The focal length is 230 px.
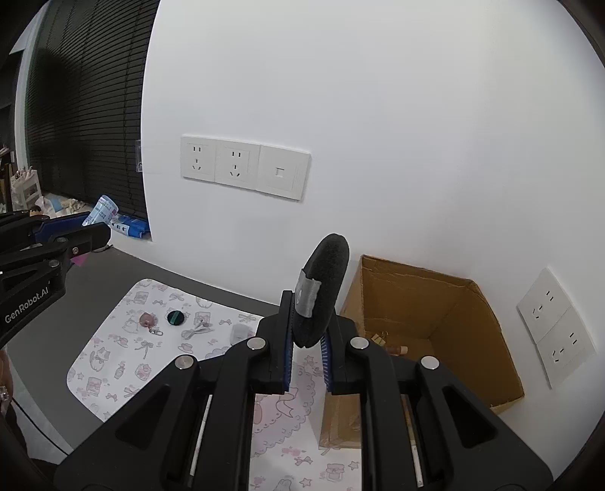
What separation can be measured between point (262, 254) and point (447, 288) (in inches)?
16.02

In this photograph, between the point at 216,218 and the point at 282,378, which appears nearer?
the point at 282,378

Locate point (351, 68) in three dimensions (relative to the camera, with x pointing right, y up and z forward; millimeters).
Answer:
(74, 260, 282)

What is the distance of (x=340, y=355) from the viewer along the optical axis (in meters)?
0.072

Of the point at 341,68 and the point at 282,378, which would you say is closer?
the point at 282,378

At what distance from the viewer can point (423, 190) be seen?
36.2 cm

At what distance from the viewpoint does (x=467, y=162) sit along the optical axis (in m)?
0.317

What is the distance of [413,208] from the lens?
383mm

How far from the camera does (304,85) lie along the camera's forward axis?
30.9cm

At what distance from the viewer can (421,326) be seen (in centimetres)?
48.7

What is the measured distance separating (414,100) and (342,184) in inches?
7.57

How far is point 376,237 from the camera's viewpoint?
425 mm

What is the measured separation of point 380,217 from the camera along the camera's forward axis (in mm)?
404

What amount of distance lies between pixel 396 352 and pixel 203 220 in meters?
0.517

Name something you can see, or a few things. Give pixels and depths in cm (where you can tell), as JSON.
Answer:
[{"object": "pink keychain", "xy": [148, 321], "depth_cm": 41.3}, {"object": "black puff sponge", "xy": [323, 287], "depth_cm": 7.5}, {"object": "open cardboard box", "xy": [454, 302], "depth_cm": 43.6}, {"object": "coiled white cable", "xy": [197, 331]}]

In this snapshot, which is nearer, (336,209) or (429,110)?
(429,110)

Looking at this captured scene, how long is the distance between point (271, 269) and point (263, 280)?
0.135ft

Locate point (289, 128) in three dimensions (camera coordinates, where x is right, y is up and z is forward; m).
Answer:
(-0.024, 0.180, 0.350)
